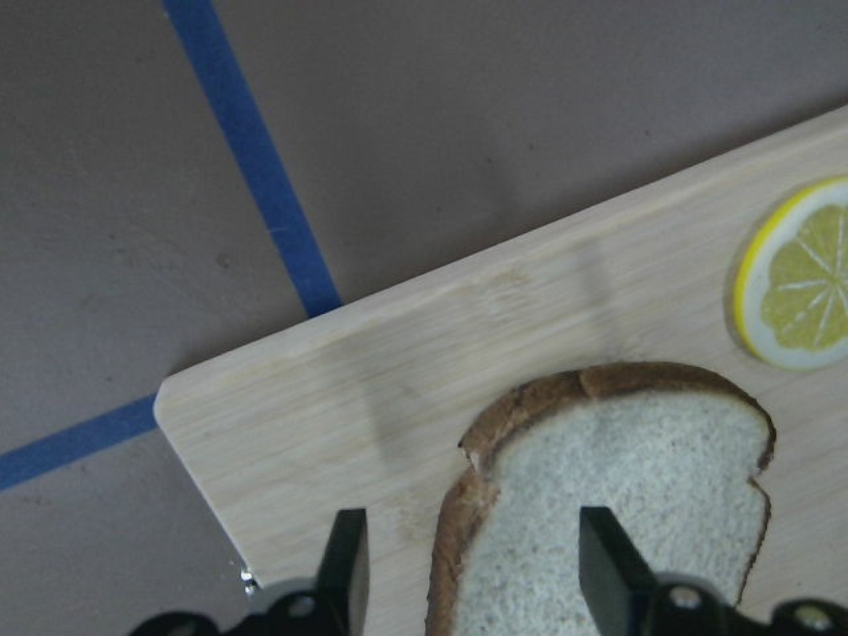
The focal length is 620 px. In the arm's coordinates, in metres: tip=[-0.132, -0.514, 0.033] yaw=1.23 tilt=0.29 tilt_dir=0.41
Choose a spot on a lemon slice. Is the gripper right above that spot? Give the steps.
Lemon slice: at (790, 294)
Where the gripper would land: (459, 509)
Gap right in the picture ≈ 0.097 m
Gap up in the picture ≈ 0.055 m
Picture right, in the arm's axes = (cos(yaw), sin(yaw)) = (cos(1.23), sin(1.23)) = (0.334, 0.942)
Picture up, in the arm's axes = (-sin(yaw), cos(yaw)) = (-0.942, 0.334)
Move = gap right × picture right + gap up × picture up = 0.097 × (0.334, 0.942) + 0.055 × (-0.942, 0.334) = (-0.019, 0.110) m
Goal = tip + move = (-0.132, -0.514) + (-0.019, 0.110) = (-0.151, -0.404) m
Length of the move = √((-0.019)² + 0.110²) = 0.112 m
Lined up (within 0.02 m)? 0.112 ≥ 0.02, so no
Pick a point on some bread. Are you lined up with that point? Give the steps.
Bread: at (664, 443)
Where the gripper would land: (459, 509)
Gap right in the picture ≈ 0.058 m
Gap up in the picture ≈ 0.015 m
Picture right, in the arm's axes = (cos(yaw), sin(yaw)) = (cos(1.23), sin(1.23)) = (0.334, 0.942)
Picture up, in the arm's axes = (-sin(yaw), cos(yaw)) = (-0.942, 0.334)
Move = gap right × picture right + gap up × picture up = 0.058 × (0.334, 0.942) + 0.015 × (-0.942, 0.334) = (0.005, 0.060) m
Goal = tip + move = (-0.132, -0.514) + (0.005, 0.060) = (-0.127, -0.454) m
Length of the move = √(0.005² + 0.060²) = 0.060 m
Lined up (within 0.02 m)? 0.060 ≥ 0.02, so no
